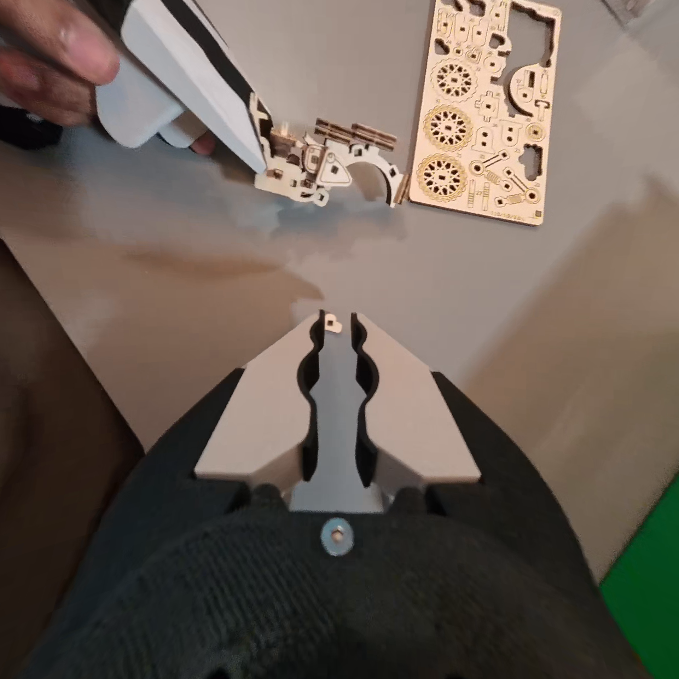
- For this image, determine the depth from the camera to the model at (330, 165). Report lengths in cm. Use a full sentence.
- The model at (330, 165) appears at a camera distance of 14 cm.
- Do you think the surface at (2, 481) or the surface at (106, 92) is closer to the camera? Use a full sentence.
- Depth-wise, of the surface at (2, 481) and the surface at (106, 92), the nearer is the surface at (106, 92).
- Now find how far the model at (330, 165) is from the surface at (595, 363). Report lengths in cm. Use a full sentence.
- A straight line from the surface at (595, 363) to the model at (330, 165) would be 20 cm long.
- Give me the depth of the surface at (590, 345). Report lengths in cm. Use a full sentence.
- In this image, the depth of the surface at (590, 345) is roughly 18 cm.
